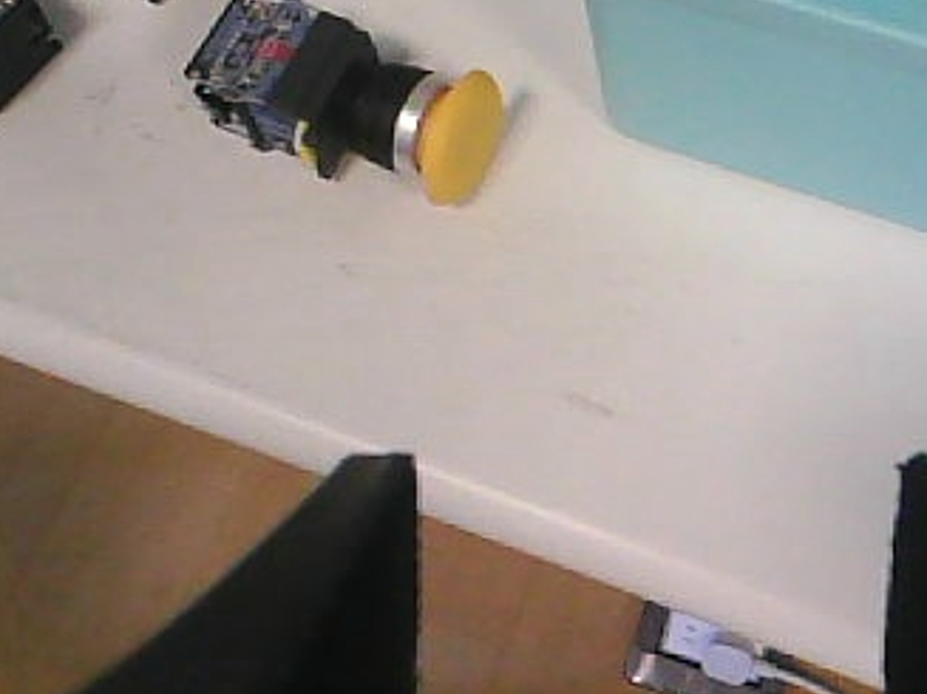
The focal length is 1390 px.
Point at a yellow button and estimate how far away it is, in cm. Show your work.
Pixel: (466, 123)
Edges: (431, 197), (488, 74)
Apparent size = sqrt((488 - 431)**2 + (197 - 74)**2) = 136 px
Physical size ~ 3.7 cm
Distance from the camera = focal length * physical size / apparent size = 1390 * 3.7 / 136 = 37.8 cm
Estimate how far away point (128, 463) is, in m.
1.133
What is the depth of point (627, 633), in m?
1.054
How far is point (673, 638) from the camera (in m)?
1.039
